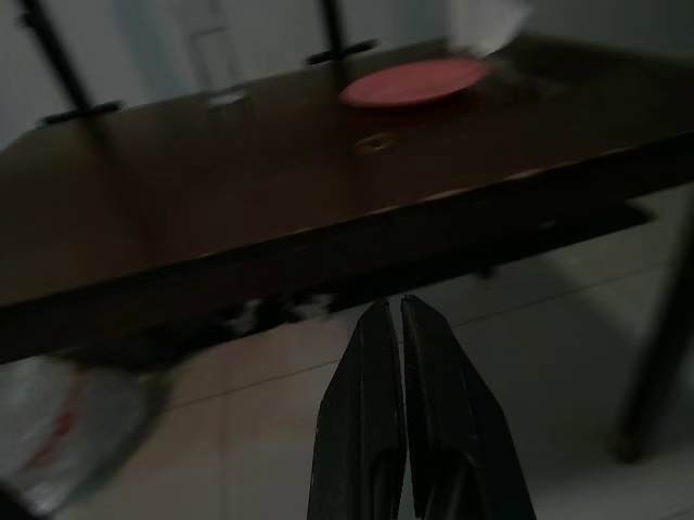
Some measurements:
<question>Can you measure the spot at (562, 195) to the spot at (40, 385)? I need it in meters.</question>
<answer>It comes to 1.095 metres.</answer>
<question>closer to camera: the spot at (40, 385) or the spot at (415, 343)?</question>
<answer>That would be the spot at (415, 343).</answer>
<question>If I'm looking through this camera, how far away is the spot at (81, 393)? I need it in meters.</question>
<answer>1.032 metres or so.</answer>
<question>depth of the spot at (219, 108)
I need it in meters.</question>
<answer>Estimated at 0.789 metres.</answer>
<question>How far does the camera sit from the spot at (24, 381)? I need it in meters.</question>
<answer>The camera is 0.962 metres from the spot at (24, 381).</answer>
<question>Is the spot at (474, 186) out past 0.7 metres from the camera? Reply YES or NO.</question>
<answer>NO.</answer>
<question>What's the camera's distance to the spot at (562, 195)? I need it in meters.</question>
<answer>I'd say 0.395 metres.</answer>
